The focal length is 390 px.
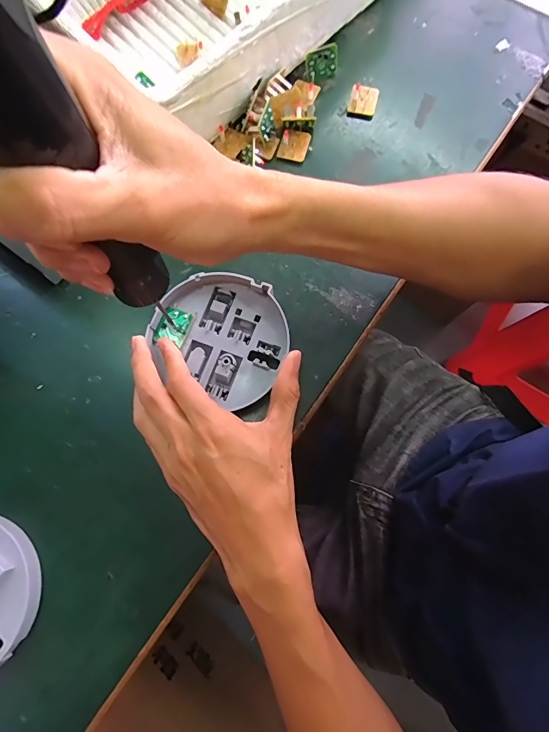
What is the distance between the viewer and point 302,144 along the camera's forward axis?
1.133ft

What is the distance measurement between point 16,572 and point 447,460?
16.49 inches

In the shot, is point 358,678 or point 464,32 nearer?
point 358,678

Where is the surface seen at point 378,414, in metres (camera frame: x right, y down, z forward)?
(0.137, 0.064, 0.514)

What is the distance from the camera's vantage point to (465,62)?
0.368 m

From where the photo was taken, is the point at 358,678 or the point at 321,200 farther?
the point at 358,678

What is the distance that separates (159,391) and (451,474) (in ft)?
1.120

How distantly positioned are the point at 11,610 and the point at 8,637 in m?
0.016

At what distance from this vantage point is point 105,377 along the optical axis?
0.998 feet

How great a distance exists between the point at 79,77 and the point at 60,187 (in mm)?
45

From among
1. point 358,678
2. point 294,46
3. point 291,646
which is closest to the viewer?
point 291,646

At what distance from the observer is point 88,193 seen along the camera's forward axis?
0.409ft

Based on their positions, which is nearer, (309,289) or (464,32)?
(309,289)

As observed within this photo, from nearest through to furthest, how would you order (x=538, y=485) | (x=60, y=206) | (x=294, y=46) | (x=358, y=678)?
1. (x=60, y=206)
2. (x=358, y=678)
3. (x=538, y=485)
4. (x=294, y=46)

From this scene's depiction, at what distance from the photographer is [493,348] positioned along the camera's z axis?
973 mm

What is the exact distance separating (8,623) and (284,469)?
0.205m

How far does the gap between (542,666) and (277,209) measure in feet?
1.010

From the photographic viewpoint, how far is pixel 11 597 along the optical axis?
254 millimetres

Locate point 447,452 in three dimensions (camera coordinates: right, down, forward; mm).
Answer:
(201, 101, 452)

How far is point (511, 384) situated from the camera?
2.935 ft

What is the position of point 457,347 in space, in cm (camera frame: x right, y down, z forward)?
(48.2, -4.8, 102.1)

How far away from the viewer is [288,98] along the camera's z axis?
13.42 inches

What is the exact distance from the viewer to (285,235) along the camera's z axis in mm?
196
